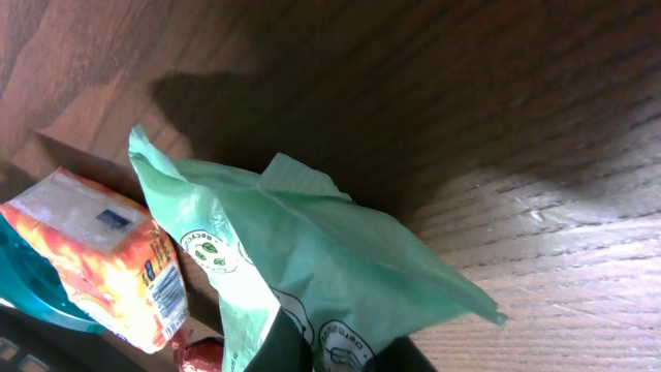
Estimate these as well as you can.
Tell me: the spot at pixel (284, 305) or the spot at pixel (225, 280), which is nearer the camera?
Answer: the spot at pixel (284, 305)
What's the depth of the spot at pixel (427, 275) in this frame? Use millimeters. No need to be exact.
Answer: 67 mm
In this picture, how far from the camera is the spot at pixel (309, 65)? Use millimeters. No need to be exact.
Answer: 63 mm
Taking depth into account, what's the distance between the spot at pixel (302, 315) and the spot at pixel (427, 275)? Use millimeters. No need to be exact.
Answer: 27 mm
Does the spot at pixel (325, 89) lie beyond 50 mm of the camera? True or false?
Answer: true
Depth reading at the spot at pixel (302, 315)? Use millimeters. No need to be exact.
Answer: 70 mm
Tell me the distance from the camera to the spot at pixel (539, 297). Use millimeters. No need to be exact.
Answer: 76 mm
